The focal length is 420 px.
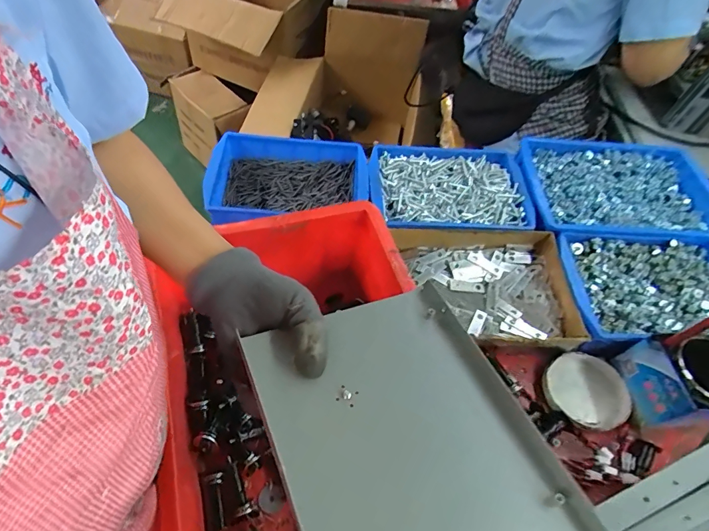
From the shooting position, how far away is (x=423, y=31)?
1.346 meters

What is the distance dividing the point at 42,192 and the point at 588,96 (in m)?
1.115

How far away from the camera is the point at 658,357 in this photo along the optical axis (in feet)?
1.815

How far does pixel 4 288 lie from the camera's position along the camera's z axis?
0.416 ft

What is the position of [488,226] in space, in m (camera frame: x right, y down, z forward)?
(0.204, -0.062, 0.682)

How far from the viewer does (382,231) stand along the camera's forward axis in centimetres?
53.4

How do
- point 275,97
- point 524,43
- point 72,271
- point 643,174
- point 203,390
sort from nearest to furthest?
point 72,271 → point 203,390 → point 643,174 → point 524,43 → point 275,97

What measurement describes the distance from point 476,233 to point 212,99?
133.3cm

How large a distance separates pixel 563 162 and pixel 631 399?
0.418 metres

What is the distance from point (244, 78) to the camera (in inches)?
61.87

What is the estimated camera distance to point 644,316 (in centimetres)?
63.3

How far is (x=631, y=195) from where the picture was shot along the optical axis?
77.8cm

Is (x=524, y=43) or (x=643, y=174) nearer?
(x=643, y=174)

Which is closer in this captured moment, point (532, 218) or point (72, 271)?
point (72, 271)

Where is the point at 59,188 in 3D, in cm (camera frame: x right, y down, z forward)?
(-12.0, -3.1, 15.8)

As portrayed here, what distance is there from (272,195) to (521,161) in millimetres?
454

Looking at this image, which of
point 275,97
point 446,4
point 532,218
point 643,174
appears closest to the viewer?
point 532,218

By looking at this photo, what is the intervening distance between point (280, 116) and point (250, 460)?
1.298 metres

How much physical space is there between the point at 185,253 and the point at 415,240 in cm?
41.8

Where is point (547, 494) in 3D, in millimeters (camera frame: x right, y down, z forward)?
(117, 141, 275)

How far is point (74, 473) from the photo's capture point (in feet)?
0.608

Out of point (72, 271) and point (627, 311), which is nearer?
point (72, 271)

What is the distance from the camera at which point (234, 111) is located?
5.204 feet
